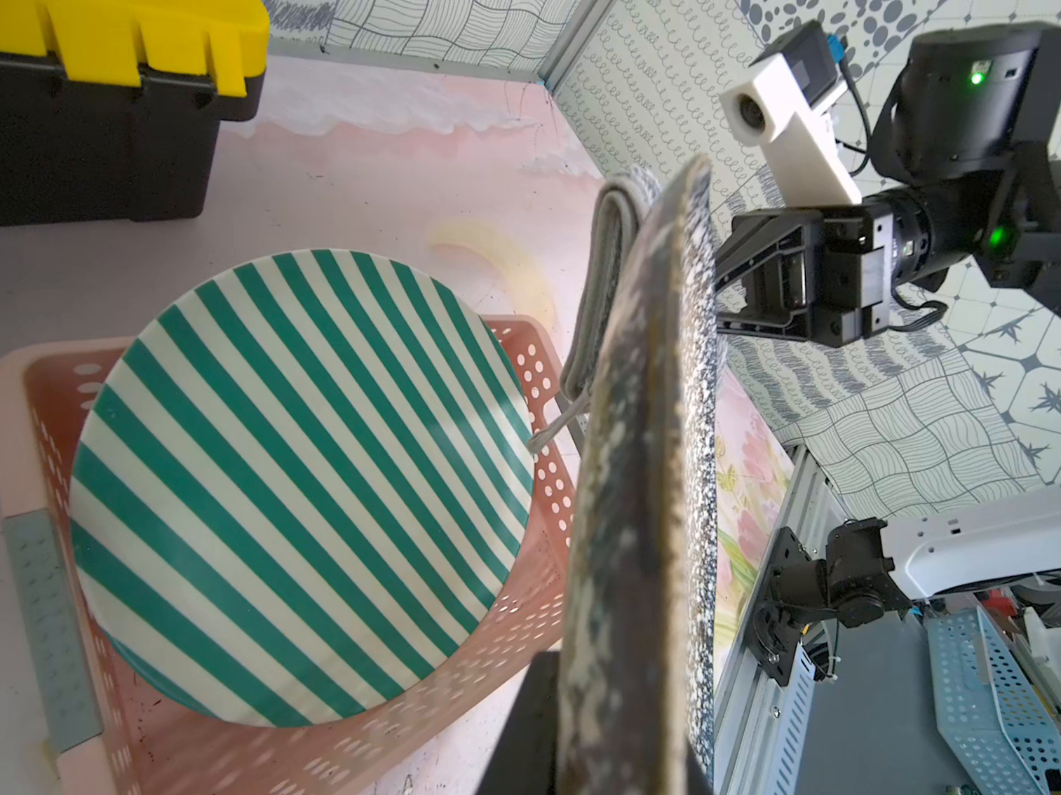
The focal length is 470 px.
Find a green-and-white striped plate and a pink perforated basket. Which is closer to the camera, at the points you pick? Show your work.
Green-and-white striped plate: pixel (292, 495), depth ≈ 25.6 cm
Pink perforated basket: pixel (145, 728), depth ≈ 22.4 cm
Depths: 22.4 < 25.6
Closer: pink perforated basket
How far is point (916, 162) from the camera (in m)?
0.267
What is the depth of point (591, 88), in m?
0.785
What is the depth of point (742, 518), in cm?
61.7
